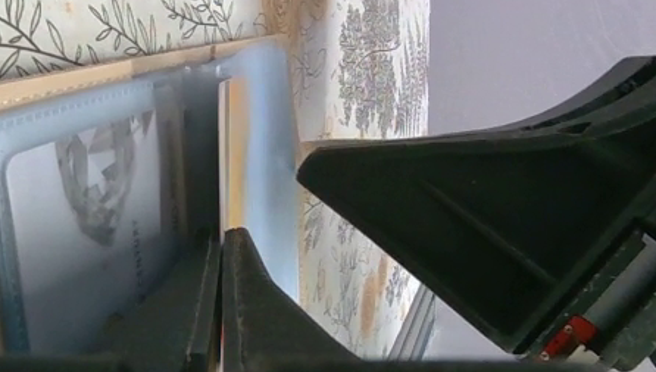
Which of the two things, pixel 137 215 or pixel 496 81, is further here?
pixel 496 81

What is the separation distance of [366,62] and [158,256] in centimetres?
22.8

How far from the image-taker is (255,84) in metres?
0.187

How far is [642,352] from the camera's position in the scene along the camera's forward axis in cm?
18.4

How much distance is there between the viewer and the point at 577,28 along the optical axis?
587mm

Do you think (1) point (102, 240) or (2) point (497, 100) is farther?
(2) point (497, 100)

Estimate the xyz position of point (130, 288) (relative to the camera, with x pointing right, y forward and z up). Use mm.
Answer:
(-44, 137, -23)

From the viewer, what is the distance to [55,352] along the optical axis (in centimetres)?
11.2

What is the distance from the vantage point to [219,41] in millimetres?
174

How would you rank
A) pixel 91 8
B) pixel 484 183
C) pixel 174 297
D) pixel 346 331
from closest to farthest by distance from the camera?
pixel 174 297 → pixel 91 8 → pixel 484 183 → pixel 346 331

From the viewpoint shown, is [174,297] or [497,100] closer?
[174,297]

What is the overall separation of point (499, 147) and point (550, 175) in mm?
18

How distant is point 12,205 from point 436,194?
13.0 centimetres

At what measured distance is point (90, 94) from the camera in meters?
0.116

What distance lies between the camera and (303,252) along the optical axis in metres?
0.262

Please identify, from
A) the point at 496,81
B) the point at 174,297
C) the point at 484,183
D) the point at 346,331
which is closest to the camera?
the point at 174,297

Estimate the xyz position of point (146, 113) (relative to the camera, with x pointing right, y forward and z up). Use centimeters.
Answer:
(-4.1, 13.7, 1.6)

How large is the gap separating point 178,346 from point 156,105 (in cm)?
7.7

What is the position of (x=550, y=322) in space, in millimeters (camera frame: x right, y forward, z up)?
(61, 190, -38)

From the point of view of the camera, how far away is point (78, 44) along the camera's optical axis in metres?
0.115

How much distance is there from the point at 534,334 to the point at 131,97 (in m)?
0.131

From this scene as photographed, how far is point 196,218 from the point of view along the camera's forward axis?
6.52 inches

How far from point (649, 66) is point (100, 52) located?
7.02 inches
